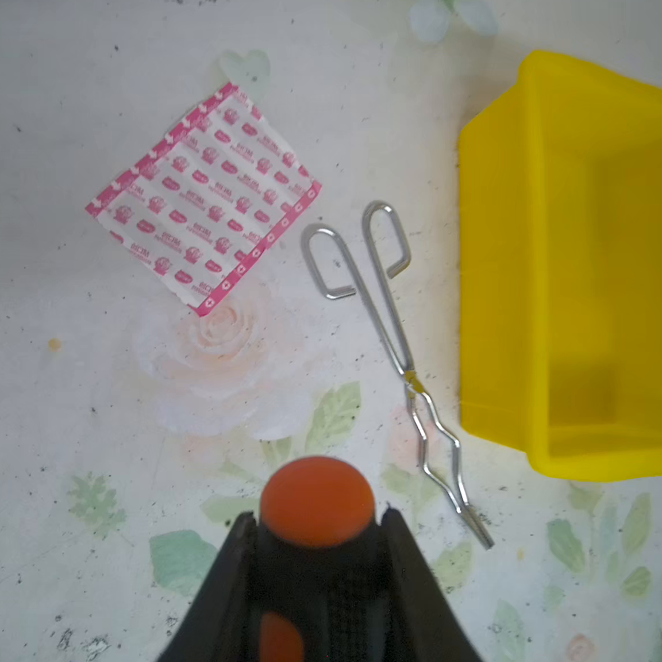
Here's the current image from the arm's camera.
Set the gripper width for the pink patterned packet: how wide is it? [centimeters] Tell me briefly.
The pink patterned packet measures 11.6 centimetres across.

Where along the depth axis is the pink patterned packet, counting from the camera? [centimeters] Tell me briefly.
From where the picture was taken, the pink patterned packet is about 24.1 centimetres away.

